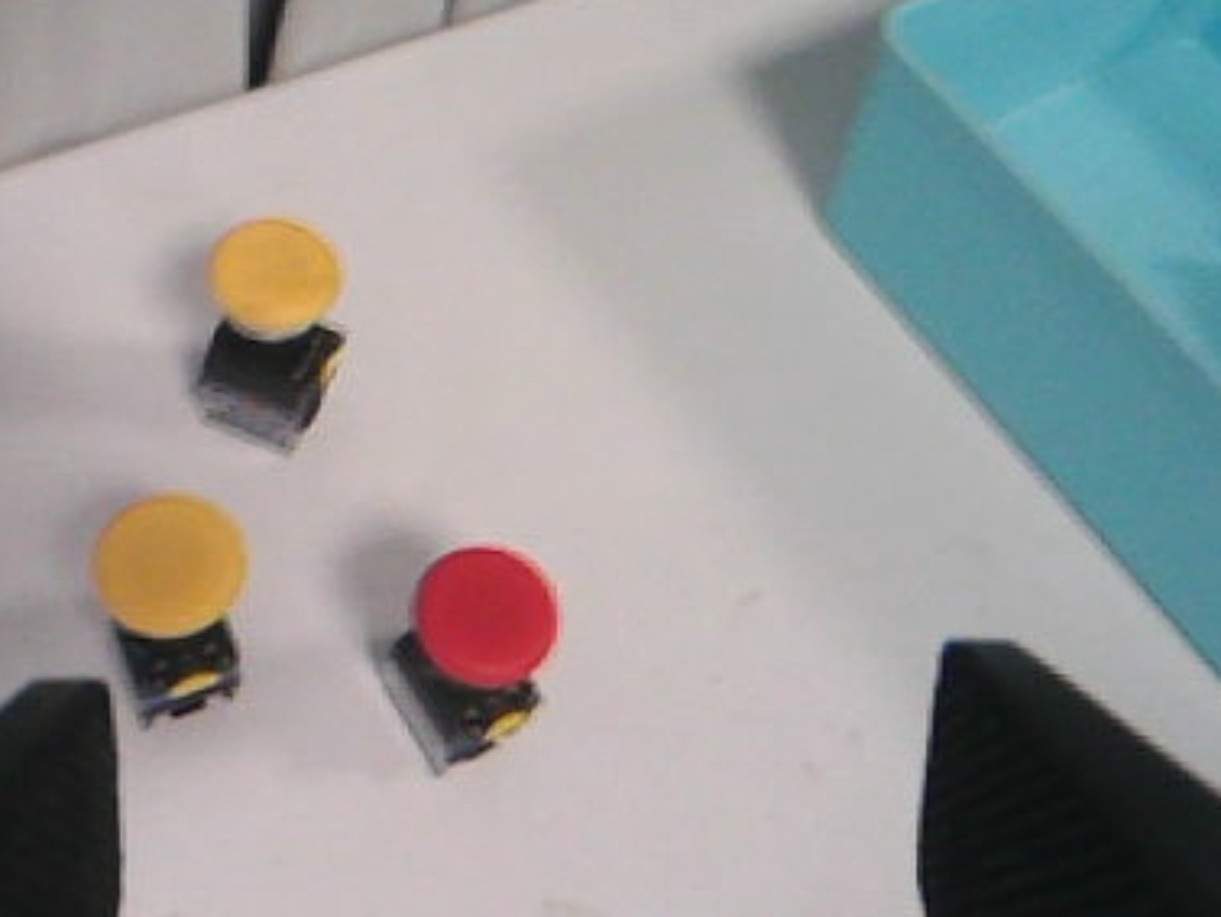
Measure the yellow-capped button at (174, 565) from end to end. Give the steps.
Real size ≈ 3.7 cm
Endpoints: (95, 565), (247, 565)
Apparent size = 247 - 95 = 152 px
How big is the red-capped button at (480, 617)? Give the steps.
Real size ≈ 3.7 cm
Endpoints: (416, 617), (558, 617)
Apparent size = 558 - 416 = 142 px
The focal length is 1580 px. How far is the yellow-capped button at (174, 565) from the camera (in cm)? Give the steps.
Depth = focal length * real size / apparent size = 1580 * 3.7 / 152 = 38.5 cm
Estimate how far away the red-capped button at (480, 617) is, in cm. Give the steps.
Depth = focal length * real size / apparent size = 1580 * 3.7 / 142 = 41.2 cm
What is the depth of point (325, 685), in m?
0.47
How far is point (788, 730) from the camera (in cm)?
49.3
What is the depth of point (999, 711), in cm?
10.2
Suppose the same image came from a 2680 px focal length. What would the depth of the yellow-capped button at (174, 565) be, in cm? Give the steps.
Depth = focal length * real size / apparent size = 2680 * 3.7 / 152 = 65.2 cm
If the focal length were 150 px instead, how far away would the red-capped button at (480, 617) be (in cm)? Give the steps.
Depth = focal length * real size / apparent size = 150 * 3.7 / 142 = 3.9 cm
